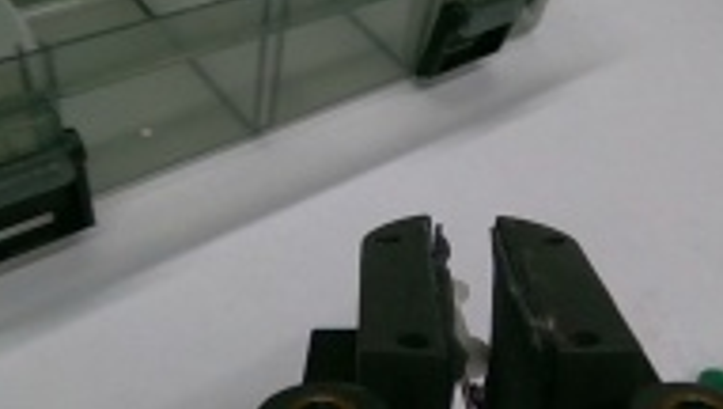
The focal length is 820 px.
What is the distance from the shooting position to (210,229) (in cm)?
17.7

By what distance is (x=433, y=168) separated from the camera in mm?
201

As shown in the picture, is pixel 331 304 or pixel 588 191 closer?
pixel 331 304

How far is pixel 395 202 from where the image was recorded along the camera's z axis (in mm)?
192

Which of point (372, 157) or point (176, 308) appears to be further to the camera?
point (372, 157)

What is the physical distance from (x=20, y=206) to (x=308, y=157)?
0.066 m

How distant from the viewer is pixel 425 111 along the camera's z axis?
0.214 meters

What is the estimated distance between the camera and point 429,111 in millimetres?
214

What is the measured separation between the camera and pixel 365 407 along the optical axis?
7.3 cm

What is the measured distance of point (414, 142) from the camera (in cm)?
20.6

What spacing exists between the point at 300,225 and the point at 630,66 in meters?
0.119

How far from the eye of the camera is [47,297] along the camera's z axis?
16.0cm

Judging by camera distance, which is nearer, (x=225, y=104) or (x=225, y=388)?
(x=225, y=388)

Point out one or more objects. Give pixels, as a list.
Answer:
- white pushpin (471, 380)

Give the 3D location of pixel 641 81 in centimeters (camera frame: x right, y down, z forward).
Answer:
(8.2, -3.5, 23.9)

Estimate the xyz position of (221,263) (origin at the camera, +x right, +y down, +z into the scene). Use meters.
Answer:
(-0.029, 0.012, 0.172)

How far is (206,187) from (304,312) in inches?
1.51

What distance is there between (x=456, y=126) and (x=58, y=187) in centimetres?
10.0
